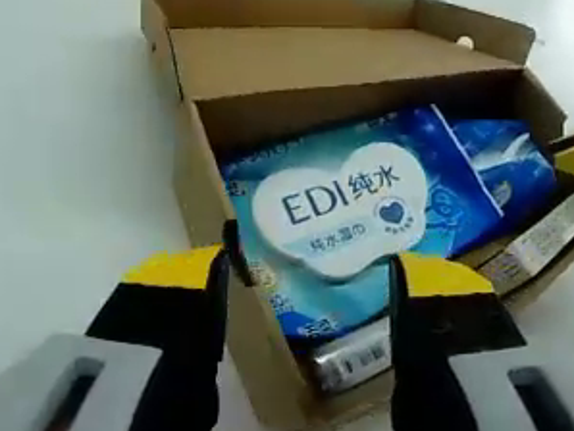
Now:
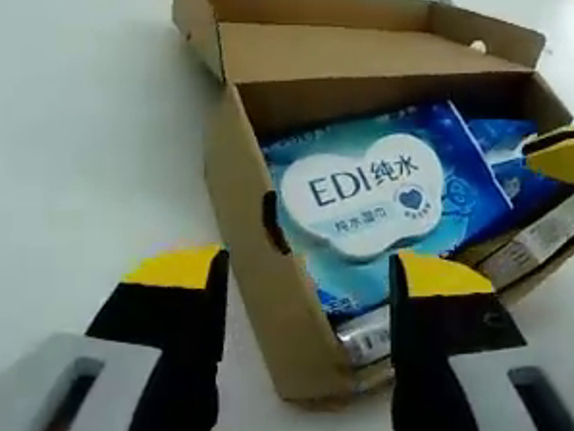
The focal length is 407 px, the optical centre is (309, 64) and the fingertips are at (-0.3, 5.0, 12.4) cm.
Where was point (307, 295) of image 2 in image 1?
[273, 327]
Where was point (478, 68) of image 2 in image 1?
[464, 67]
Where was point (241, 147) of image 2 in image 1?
[202, 169]
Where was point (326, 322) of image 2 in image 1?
[293, 354]
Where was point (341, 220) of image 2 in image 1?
[317, 238]
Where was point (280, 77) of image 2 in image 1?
[245, 91]
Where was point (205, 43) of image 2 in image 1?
[166, 57]
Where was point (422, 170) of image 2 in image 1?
[403, 180]
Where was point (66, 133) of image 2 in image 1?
[35, 150]
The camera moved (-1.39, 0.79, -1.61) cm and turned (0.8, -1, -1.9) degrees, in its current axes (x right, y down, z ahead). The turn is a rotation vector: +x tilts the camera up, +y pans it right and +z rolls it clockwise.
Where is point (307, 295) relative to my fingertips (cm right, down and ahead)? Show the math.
Match in image 1: (273, 327)
Lens distortion: too large to triangulate
Depth by eye ≈ 14.2 cm
Right of the camera ≈ -0.1 cm
Down from the camera ≈ 9.1 cm
From the fingertips = (right, down, depth) − fingertips = (-0.1, 9.1, 14.2) − (-0.3, 5.0, 12.4) = (0.2, 4.1, 1.8) cm
Is that point where the fingertips would close? no
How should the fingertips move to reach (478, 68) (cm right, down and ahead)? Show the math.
Match in image 1: (464, 67)
Lens distortion: too large to triangulate
Depth by eye ≈ 30.6 cm
Right of the camera ≈ 13.6 cm
Down from the camera ≈ 0.3 cm
From the fingertips = (right, down, depth) − fingertips = (13.6, 0.3, 30.6) − (-0.3, 5.0, 12.4) = (13.9, -4.7, 18.2) cm
Is that point where the fingertips would close? no
